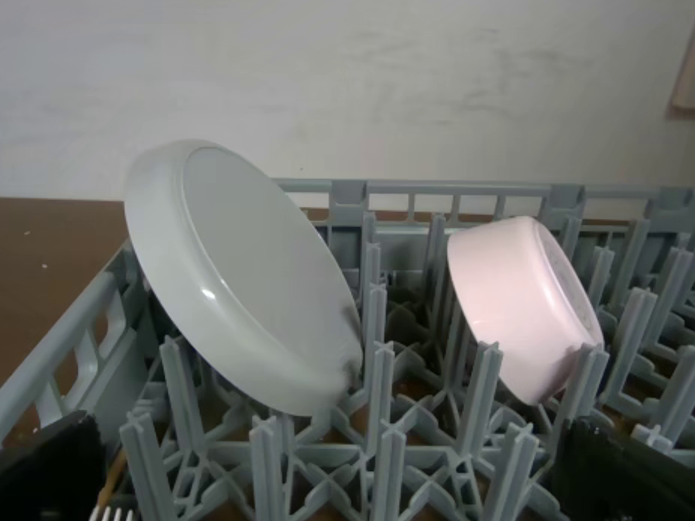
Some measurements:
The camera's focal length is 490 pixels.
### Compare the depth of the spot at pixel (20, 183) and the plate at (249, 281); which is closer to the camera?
The plate at (249, 281)

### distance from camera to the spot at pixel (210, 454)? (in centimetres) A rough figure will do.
~27 centimetres

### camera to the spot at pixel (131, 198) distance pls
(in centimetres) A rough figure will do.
~22 centimetres

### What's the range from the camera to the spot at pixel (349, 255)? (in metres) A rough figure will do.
~0.45 metres

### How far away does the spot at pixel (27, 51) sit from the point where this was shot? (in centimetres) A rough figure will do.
~55 centimetres

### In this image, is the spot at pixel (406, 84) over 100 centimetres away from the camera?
No

